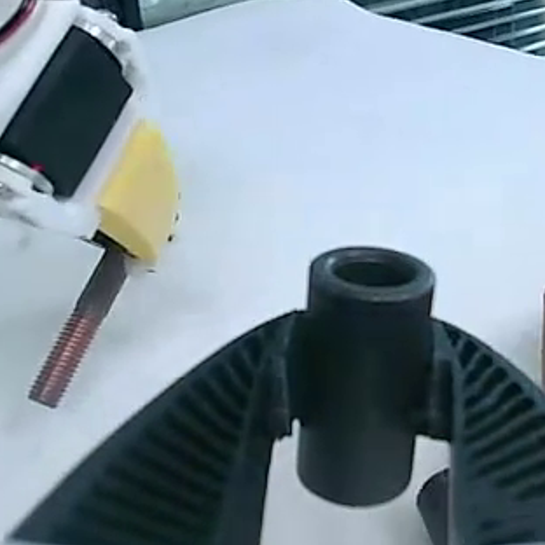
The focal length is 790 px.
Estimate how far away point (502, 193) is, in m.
0.341
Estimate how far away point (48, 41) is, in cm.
16.3
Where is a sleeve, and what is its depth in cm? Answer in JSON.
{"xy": [367, 367], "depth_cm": 11.6}
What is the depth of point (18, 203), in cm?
16.5
